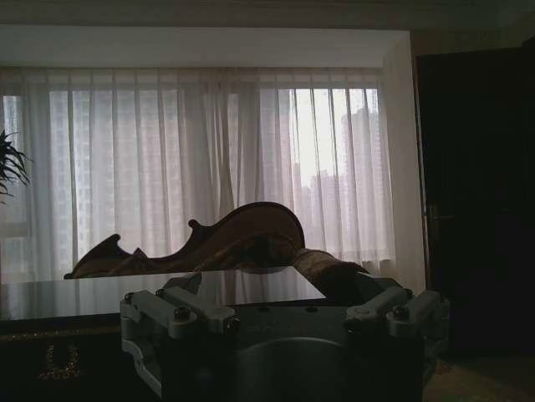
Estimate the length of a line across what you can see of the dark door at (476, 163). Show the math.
True size ≈ 193.0 cm
Opposite edges: (476, 52), (476, 353)
Apparent size = 353 − 52 = 301 px
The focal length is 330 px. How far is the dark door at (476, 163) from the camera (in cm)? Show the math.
Distance = focal length × true size ÷ apparent size = 330 × 193.0 ÷ 301 = 211.6 cm
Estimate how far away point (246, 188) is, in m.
2.98
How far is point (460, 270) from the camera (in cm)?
206.2
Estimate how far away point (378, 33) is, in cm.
223.1
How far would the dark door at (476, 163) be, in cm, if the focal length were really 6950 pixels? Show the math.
Distance = focal length × true size ÷ apparent size = 6950 × 193.0 ÷ 301 = 4456.3 cm
